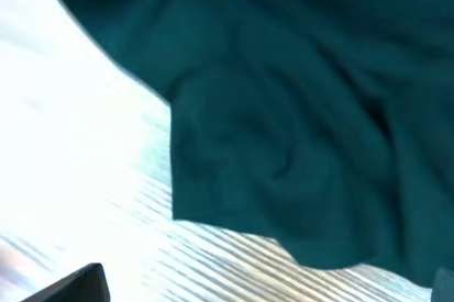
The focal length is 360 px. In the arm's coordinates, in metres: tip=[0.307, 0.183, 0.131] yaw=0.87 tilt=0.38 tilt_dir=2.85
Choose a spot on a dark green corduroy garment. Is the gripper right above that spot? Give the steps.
Dark green corduroy garment: at (395, 87)
Spot straight below the gripper: (313, 188)
Error right in the picture: about 0.050 m
Error up in the picture: about 0.065 m
Picture right, in the arm's axes = (cos(yaw), sin(yaw)) = (cos(0.87), sin(0.87)) = (0.645, 0.764)
Picture up, in the arm's axes = (-sin(yaw), cos(yaw)) = (-0.764, 0.645)
Move = error right * picture right + error up * picture up = 0.050 * (0.645, 0.764) + 0.065 * (-0.764, 0.645) = (-0.017, 0.080) m
Goal = tip + move = (0.307, 0.183) + (-0.017, 0.080) = (0.290, 0.263) m
Distance to move = sqrt((-0.017)^2 + 0.080^2) = 0.082 m
Lined up (within 0.02 m)? 0.082 >= 0.02, so no
